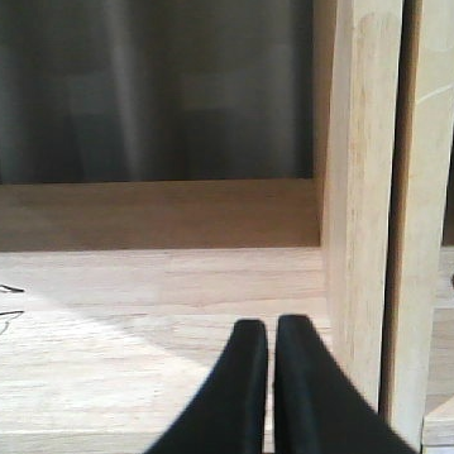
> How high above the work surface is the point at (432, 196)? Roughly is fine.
Measured up from the work surface, the point at (432, 196) is at 12 centimeters.
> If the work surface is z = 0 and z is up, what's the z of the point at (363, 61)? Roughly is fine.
Relative to the work surface, the height of the point at (363, 61) is 18 centimeters.
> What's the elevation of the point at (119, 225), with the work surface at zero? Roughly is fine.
The point at (119, 225) is 0 centimeters above the work surface.
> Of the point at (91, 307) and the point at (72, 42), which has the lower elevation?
The one that's lower is the point at (91, 307).
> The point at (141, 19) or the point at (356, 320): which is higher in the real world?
The one that's higher is the point at (141, 19).
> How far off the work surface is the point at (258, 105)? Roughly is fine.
Measured up from the work surface, the point at (258, 105) is at 5 centimeters.
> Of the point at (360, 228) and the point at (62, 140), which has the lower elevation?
The one that's lower is the point at (62, 140).
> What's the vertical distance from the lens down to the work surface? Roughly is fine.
The lens's height over the work surface is 24 centimeters.
